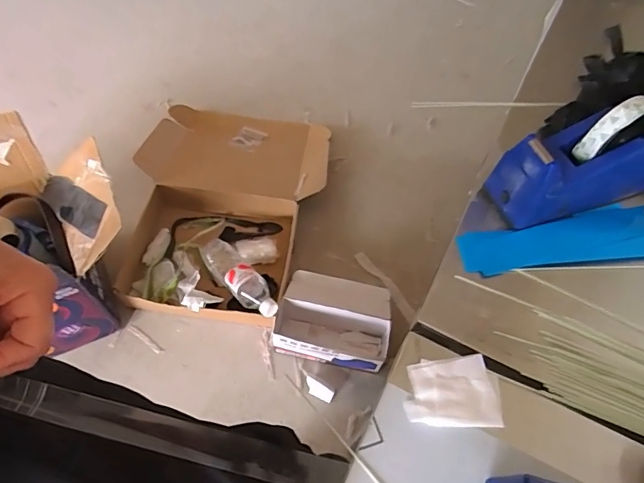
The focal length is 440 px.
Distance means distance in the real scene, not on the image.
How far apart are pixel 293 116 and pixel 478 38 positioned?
29.55 inches

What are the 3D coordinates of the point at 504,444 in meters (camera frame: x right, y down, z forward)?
(0.158, 0.177, 0.380)

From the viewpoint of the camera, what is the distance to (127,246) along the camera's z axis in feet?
3.107

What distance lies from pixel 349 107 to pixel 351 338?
2.259 ft

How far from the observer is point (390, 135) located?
118.3 centimetres

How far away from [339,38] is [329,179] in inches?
20.06

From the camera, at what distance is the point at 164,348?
0.852m

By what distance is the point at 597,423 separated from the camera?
392 mm

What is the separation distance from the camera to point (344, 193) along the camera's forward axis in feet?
3.523

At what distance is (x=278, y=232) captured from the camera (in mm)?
967

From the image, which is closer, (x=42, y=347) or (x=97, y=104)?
(x=42, y=347)

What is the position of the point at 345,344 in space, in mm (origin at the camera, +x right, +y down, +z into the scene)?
(49, 211, 891)

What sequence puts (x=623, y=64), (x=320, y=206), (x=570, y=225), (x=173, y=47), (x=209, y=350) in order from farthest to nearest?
(x=173, y=47)
(x=320, y=206)
(x=209, y=350)
(x=623, y=64)
(x=570, y=225)

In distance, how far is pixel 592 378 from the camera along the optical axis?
0.410m

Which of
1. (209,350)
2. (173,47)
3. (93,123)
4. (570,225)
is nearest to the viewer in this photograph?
(570,225)

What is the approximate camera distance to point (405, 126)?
47.44 inches

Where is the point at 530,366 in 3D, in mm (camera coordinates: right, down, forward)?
(197, 118, 412)

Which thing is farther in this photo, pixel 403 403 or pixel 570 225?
pixel 570 225

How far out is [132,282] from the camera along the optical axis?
2.954 ft

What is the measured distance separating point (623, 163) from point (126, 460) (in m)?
0.516

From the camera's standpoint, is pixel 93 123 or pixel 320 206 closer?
pixel 320 206

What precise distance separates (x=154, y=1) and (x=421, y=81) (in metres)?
1.031

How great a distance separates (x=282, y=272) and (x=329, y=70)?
2.284 ft
